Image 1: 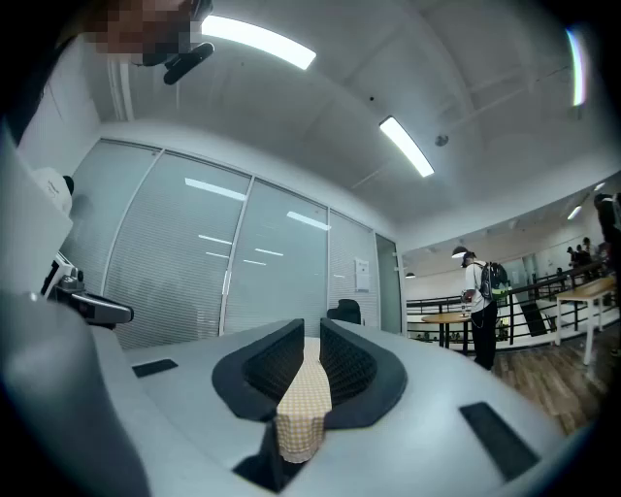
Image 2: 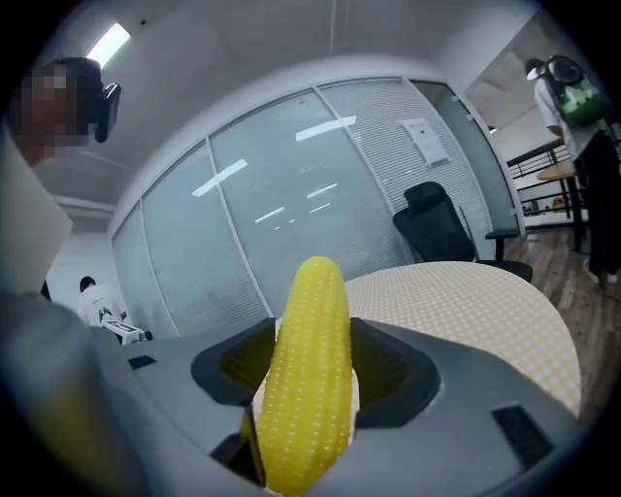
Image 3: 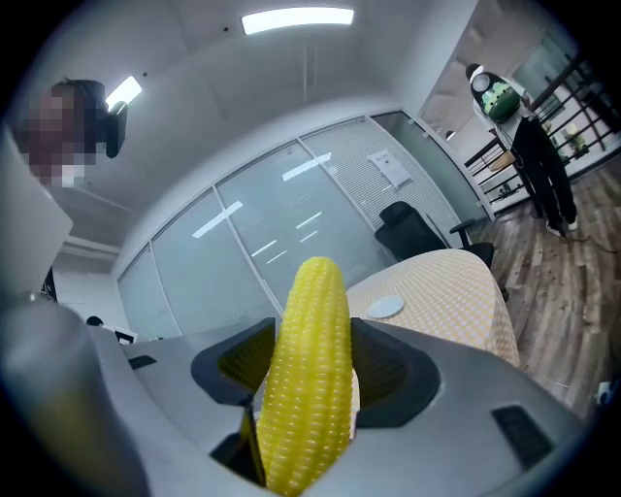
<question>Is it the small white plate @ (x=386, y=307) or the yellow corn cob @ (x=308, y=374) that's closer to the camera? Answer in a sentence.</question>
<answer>Out of the small white plate @ (x=386, y=307) and the yellow corn cob @ (x=308, y=374), closest to the camera is the yellow corn cob.</answer>
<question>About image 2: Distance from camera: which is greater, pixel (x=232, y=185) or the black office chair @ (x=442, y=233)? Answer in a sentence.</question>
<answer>Between pixel (x=232, y=185) and the black office chair @ (x=442, y=233), the greater distance from the camera belongs to pixel (x=232, y=185).</answer>
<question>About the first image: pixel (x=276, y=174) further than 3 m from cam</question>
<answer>no</answer>
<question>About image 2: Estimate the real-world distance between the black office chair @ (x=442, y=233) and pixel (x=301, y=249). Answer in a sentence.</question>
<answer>The segment joining the black office chair @ (x=442, y=233) and pixel (x=301, y=249) has a length of 0.95 m.</answer>
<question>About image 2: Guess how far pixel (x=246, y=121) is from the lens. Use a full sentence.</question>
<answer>The distance between the camera and pixel (x=246, y=121) comes out to 0.99 m.</answer>
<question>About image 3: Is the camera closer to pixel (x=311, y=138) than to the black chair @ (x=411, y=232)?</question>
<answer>no</answer>
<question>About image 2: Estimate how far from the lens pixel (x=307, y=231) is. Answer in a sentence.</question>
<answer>Relative to the camera, pixel (x=307, y=231) sits at a depth of 0.98 m.</answer>
